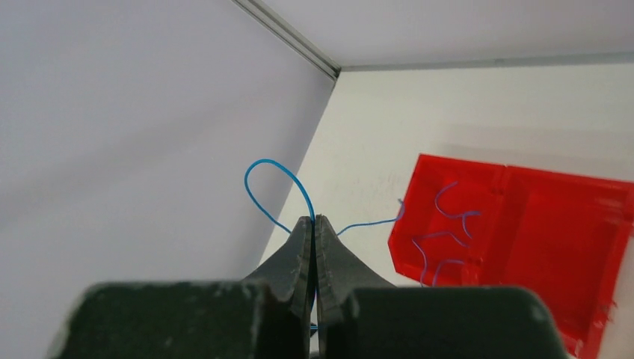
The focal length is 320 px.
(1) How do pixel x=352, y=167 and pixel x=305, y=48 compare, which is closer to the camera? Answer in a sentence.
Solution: When pixel x=352, y=167 and pixel x=305, y=48 are compared by distance to the camera, the closer is pixel x=352, y=167.
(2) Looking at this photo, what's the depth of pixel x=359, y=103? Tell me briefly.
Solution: In camera coordinates, pixel x=359, y=103 has a depth of 718 mm.
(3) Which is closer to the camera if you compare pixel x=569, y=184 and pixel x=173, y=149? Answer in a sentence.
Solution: Between pixel x=569, y=184 and pixel x=173, y=149, the one that comes first in depth is pixel x=569, y=184.
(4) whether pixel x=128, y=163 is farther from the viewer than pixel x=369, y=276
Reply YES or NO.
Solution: YES.
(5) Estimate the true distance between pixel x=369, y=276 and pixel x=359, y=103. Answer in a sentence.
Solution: Pixel x=359, y=103 lies at a distance from pixel x=369, y=276 of about 674 mm.
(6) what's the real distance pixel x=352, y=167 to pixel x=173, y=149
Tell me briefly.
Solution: The distance separating pixel x=352, y=167 and pixel x=173, y=149 is roughly 368 mm.
